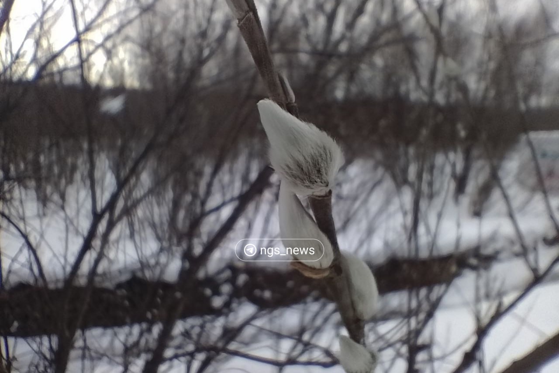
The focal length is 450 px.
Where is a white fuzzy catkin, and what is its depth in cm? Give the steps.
Location: (300, 151)
Edges: (260, 101), (330, 189)
Apparent span = sqrt((330 - 260)^2 + (189 - 101)^2) = 112 px
True span: about 2.2 cm
Depth = focal length * true span / apparent span = 450 * 2.2 / 112 = 8.8 cm
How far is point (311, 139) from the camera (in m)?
0.09
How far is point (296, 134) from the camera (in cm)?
8.7
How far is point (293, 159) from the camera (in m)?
0.09
